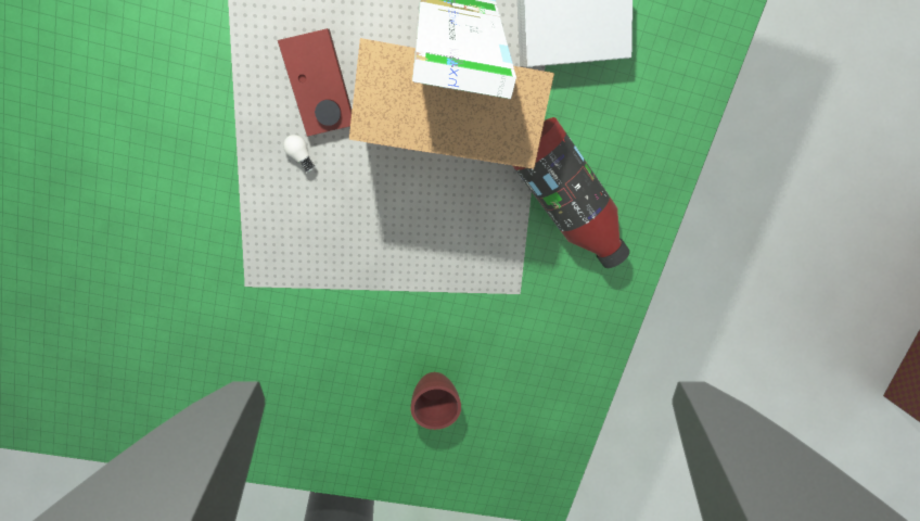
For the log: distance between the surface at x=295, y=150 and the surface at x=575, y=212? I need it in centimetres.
25.7 cm
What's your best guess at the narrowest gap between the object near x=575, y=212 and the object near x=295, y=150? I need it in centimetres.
17.4 cm
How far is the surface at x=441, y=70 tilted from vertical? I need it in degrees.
72 degrees
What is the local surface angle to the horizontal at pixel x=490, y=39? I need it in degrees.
70 degrees
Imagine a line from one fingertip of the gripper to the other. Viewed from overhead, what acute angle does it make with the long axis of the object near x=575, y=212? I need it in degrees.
53 degrees
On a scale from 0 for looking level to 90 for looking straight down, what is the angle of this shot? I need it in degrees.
70 degrees
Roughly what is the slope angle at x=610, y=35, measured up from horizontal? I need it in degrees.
0 degrees
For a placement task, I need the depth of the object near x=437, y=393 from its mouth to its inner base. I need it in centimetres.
3.8 cm
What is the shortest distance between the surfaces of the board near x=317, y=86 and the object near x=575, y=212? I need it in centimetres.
13.8 cm
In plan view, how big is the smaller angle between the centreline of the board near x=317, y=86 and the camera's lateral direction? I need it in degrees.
78 degrees
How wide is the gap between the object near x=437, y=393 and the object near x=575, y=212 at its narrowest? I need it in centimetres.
18.9 cm
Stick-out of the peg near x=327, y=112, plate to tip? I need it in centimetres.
0.8 cm
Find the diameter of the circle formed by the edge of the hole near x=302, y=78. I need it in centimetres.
0.7 cm
